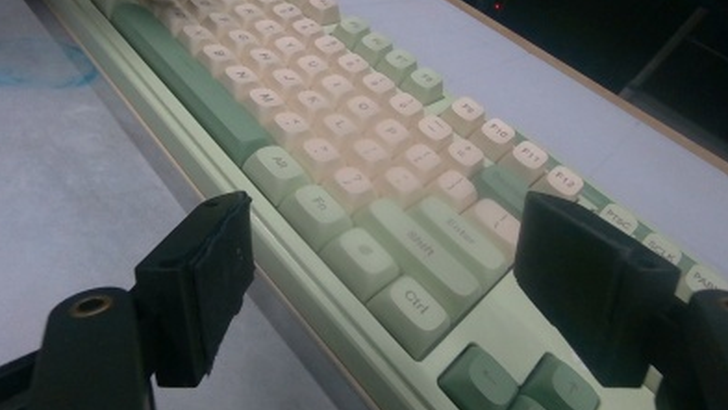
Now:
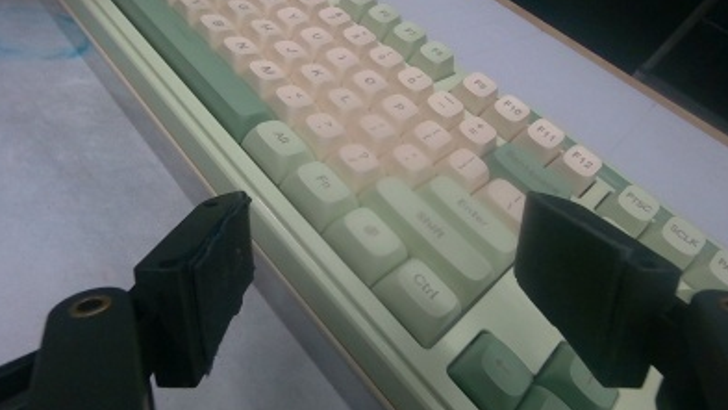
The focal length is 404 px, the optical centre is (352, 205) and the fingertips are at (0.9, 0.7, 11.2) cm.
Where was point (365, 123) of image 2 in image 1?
[359, 147]
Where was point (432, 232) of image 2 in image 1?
[422, 251]
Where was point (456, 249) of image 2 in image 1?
[445, 266]
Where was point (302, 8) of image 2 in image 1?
[299, 37]
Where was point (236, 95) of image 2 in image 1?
[237, 122]
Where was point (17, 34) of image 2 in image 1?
[29, 64]
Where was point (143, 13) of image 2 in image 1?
[149, 45]
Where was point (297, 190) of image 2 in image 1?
[295, 211]
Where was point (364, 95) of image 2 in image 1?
[357, 120]
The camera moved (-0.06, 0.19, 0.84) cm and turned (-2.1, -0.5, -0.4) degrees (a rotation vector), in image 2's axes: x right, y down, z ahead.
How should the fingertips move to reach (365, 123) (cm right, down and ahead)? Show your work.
Same point in image 1: (359, 147)
Lens distortion: small
Without the rotation = (359, 147) rotated by (2.1, 0.5, 0.4) degrees = (363, 132)
Shift in y = 132 - 123 = 9 px, too small to triangulate
Estimated depth ≈ 15.8 cm
Right of the camera = (x - centre x) × depth / focal length = (365 - 352) × 15.8 / 404 = 0.5 cm
Down from the camera = (y - centre y) × depth / focal length = (123 - 205) × 15.8 / 404 = -3.2 cm
From the fingertips = (right, down, depth) - fingertips = (0.5, -3.2, 15.8) - (0.9, 0.7, 11.2) = (-0.4, -3.9, 4.6) cm
Is that point where the fingertips would close? no
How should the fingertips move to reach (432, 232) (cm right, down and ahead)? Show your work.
Same point in image 1: (422, 251)
Lens distortion: small
Without the rotation = (422, 251) rotated by (2.1, 0.5, 0.4) degrees = (425, 237)
Shift in x = 425 - 432 = -7 px, too small to triangulate
Estimated depth ≈ 13.1 cm
Right of the camera = (x - centre x) × depth / focal length = (432 - 352) × 13.1 / 404 = 2.6 cm
Down from the camera = (y - centre y) × depth / focal length = (232 - 205) × 13.1 / 404 = 0.9 cm
From the fingertips = (right, down, depth) - fingertips = (2.6, 0.9, 13.1) - (0.9, 0.7, 11.2) = (1.7, 0.2, 1.9) cm
Is that point where the fingertips would close? no
